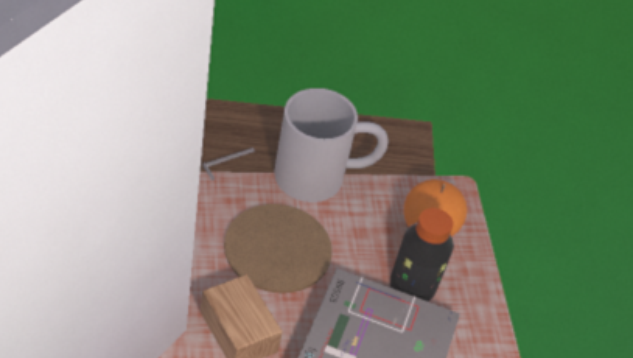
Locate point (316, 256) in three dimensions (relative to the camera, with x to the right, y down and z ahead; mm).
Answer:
(0, 74, 1016)

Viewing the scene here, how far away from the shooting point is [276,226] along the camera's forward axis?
1.03 m

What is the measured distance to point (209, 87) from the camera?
236.8cm

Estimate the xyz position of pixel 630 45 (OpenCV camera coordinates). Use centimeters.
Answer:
(75.2, -32.1, 265.1)

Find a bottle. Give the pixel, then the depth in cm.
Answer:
[423, 256], 94.8 cm

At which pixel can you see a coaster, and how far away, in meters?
(277, 248), 1.015 meters

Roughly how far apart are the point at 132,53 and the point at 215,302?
1.204ft

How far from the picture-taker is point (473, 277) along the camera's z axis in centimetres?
103.1

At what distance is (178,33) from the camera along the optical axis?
640 millimetres

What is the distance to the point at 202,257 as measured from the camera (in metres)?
1.00

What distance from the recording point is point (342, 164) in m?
1.04

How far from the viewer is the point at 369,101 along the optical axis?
240.6cm

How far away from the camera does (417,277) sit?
0.97 metres
